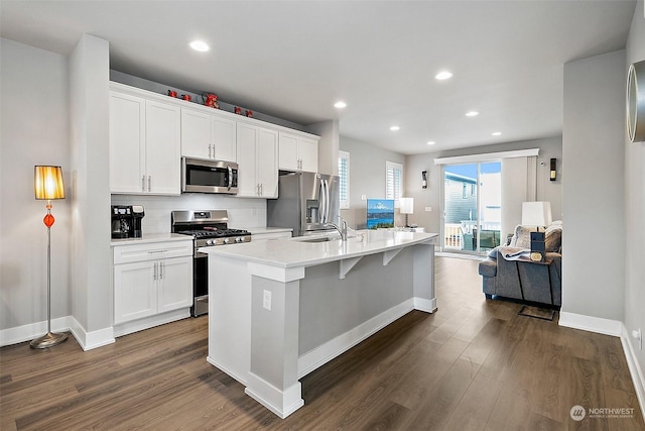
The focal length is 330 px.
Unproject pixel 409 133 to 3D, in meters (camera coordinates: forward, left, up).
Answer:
(6.40, -1.71, 1.60)

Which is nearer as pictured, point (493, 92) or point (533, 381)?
point (533, 381)

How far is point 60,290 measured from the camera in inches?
126

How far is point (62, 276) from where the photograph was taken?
10.6ft

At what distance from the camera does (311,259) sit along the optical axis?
78.3 inches

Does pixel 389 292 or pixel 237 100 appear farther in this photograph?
pixel 237 100

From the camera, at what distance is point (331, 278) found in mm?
2602

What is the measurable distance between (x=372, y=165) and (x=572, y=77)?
178 inches

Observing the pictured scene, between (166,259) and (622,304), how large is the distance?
4.40 metres

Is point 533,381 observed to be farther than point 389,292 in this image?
No

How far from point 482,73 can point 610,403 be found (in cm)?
311

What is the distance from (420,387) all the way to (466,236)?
649 cm

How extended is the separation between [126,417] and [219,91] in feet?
11.5

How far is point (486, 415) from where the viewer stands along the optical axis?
1.91 metres

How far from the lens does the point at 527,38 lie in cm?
282

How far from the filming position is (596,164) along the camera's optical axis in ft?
10.2

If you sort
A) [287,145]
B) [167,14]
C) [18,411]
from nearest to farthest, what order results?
[18,411]
[167,14]
[287,145]

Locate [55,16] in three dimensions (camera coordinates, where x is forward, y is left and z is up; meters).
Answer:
(2.52, 2.06, 1.54)

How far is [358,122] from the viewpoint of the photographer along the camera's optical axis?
5.61 meters

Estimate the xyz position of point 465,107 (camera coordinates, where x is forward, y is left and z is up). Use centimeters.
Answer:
(475, -207, 157)

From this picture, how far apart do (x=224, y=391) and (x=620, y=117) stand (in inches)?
159

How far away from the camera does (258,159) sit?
4.59 metres

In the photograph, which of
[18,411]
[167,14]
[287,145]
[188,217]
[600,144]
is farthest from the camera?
[287,145]
